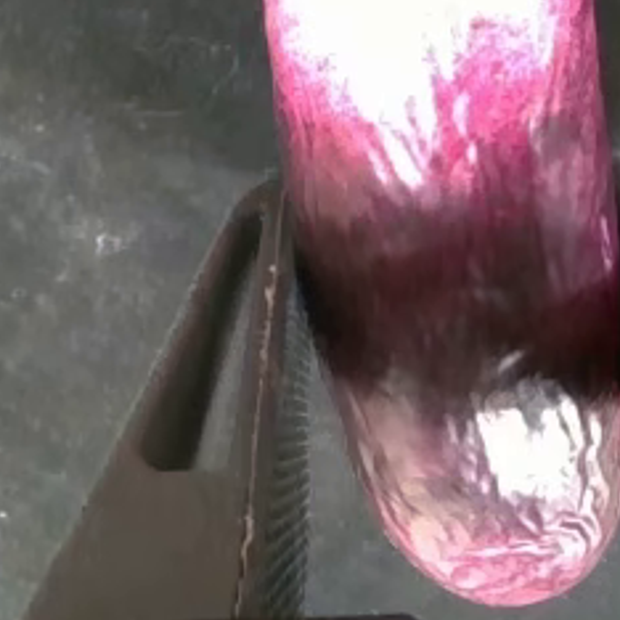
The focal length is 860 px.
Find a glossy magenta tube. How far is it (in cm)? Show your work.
Location: (441, 155)
Opposite edges: (287, 193), (611, 155)
Apparent span = √((611 − 287)² + (193 − 155)²) = 326 px
True span ≈ 3.7 cm
Depth = focal length × true span ÷ apparent span = 860 × 3.7 ÷ 326 = 9.8 cm
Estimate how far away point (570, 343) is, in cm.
9.9
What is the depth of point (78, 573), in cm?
6.7
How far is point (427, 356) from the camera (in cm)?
9.9
